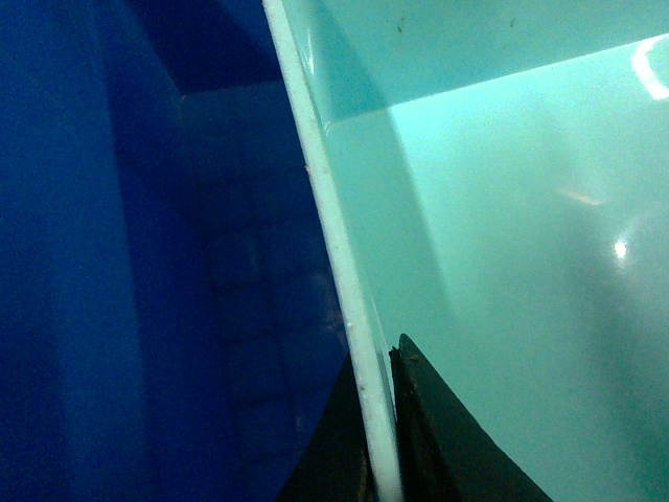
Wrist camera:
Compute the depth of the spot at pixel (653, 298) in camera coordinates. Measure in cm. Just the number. 16.6
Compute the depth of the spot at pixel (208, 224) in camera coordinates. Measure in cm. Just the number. 23.1
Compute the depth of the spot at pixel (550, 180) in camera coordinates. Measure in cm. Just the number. 17.0
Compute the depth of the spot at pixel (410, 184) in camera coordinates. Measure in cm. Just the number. 16.8
